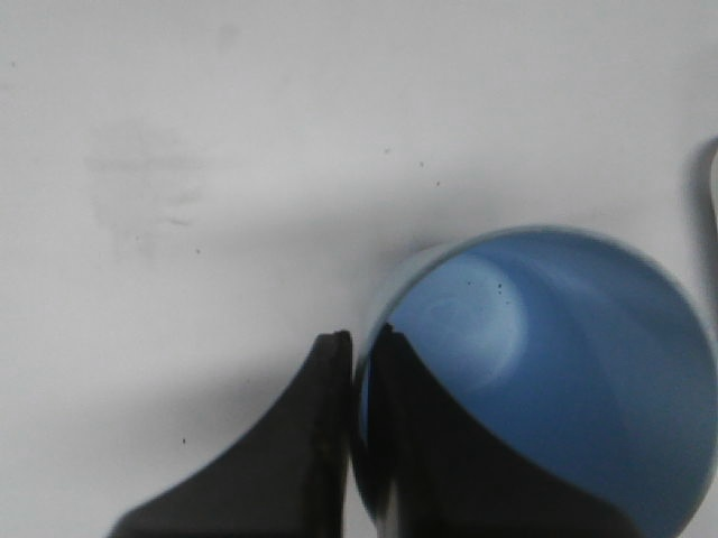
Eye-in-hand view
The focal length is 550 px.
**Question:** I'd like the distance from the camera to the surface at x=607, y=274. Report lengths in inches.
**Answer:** 6.6

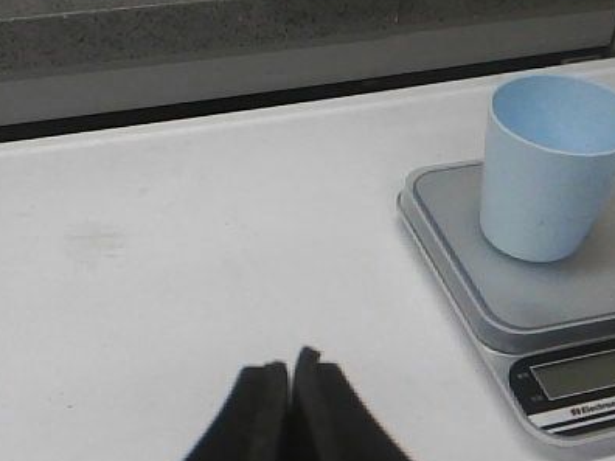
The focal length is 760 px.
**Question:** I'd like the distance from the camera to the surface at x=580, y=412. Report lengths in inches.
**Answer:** 14.8

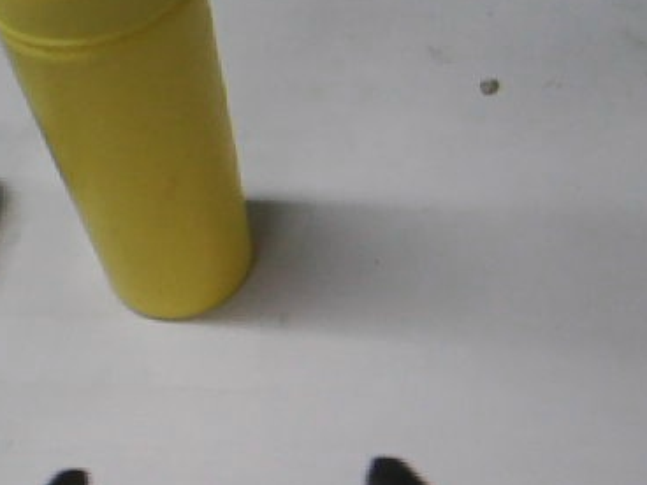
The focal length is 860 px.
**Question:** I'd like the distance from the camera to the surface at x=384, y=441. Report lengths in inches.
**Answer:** 12.4

